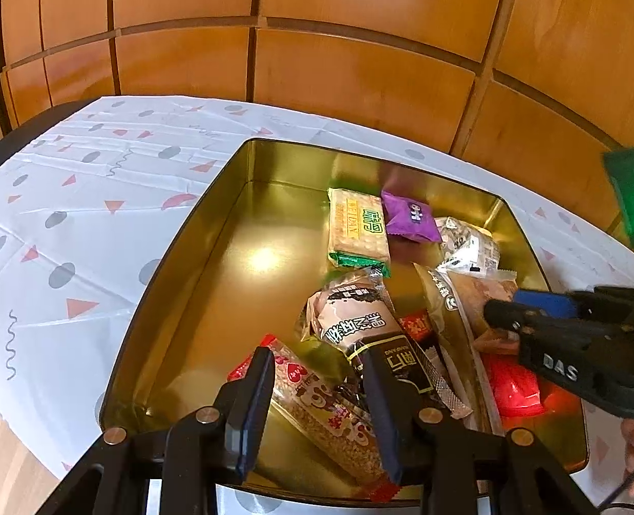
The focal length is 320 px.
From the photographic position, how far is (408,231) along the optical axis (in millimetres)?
273

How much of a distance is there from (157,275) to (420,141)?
470 mm

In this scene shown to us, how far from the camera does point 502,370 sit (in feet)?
0.611

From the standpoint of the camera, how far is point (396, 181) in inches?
11.95

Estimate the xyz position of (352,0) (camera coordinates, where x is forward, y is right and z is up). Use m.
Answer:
(0.360, 0.053, 0.394)

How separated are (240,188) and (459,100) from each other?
37.3cm

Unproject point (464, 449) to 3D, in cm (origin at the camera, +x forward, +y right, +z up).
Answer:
(5.9, 3.5, -4.5)

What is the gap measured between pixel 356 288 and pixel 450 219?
149 millimetres

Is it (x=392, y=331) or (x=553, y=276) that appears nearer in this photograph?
(x=392, y=331)

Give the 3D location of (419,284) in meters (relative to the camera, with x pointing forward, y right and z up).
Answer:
(0.256, 0.087, -0.022)

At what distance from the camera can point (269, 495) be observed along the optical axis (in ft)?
0.331

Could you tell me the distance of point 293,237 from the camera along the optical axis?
272mm

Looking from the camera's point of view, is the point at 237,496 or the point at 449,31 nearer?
the point at 237,496

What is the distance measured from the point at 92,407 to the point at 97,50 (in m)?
0.805

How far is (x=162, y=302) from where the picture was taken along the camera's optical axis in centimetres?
17.6

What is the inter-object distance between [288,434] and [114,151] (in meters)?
0.427

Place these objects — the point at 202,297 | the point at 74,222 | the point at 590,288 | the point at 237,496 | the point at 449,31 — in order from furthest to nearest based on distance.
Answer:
the point at 449,31
the point at 590,288
the point at 74,222
the point at 202,297
the point at 237,496

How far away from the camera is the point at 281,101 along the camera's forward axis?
1.690 feet

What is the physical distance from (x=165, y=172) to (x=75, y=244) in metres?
0.137

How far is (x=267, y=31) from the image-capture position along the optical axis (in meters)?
0.430

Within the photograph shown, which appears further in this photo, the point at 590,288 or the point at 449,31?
the point at 449,31

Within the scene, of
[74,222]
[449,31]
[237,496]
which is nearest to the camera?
[237,496]

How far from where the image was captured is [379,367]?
0.312 feet
